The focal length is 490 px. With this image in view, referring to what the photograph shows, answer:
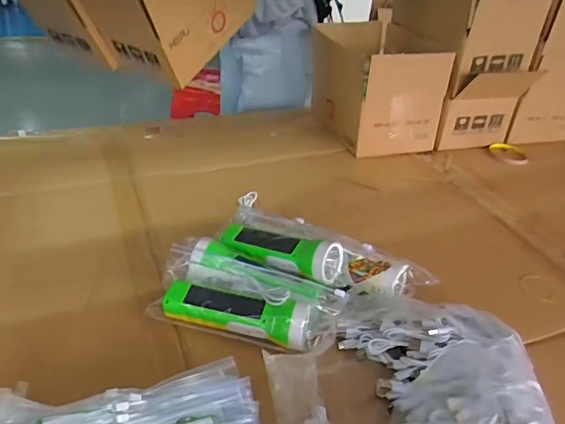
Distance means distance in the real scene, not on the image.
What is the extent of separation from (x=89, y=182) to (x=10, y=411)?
457mm

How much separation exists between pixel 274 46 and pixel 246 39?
0.284 feet

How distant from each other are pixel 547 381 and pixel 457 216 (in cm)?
34.8

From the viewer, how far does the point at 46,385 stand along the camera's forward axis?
50.9cm

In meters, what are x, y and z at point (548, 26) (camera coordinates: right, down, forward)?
(0.540, -0.377, 0.992)

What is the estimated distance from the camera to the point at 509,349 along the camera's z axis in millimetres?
503

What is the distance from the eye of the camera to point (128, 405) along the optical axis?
439 millimetres

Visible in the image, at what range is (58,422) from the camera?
0.43 meters

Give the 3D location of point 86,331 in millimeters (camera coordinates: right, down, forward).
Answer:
(-227, 139, 564)

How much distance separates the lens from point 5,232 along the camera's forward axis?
2.277 feet

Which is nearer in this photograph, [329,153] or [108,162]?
[108,162]

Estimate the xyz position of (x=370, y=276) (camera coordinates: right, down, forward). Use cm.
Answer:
(11.0, 8.0, 61.0)

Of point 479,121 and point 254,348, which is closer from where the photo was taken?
point 254,348

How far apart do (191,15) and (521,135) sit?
780 mm

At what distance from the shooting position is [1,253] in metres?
0.65

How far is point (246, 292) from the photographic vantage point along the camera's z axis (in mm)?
576

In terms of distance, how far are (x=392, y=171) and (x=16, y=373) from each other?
716 mm

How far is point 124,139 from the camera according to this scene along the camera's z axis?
1.01 m

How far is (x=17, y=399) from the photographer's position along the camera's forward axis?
44.9cm

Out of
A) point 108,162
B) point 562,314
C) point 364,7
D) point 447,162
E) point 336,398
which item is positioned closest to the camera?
point 336,398

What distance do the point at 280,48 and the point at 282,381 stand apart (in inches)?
38.89

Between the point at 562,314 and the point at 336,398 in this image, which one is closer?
the point at 336,398

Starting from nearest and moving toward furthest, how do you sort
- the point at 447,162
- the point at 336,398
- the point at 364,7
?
the point at 336,398
the point at 447,162
the point at 364,7
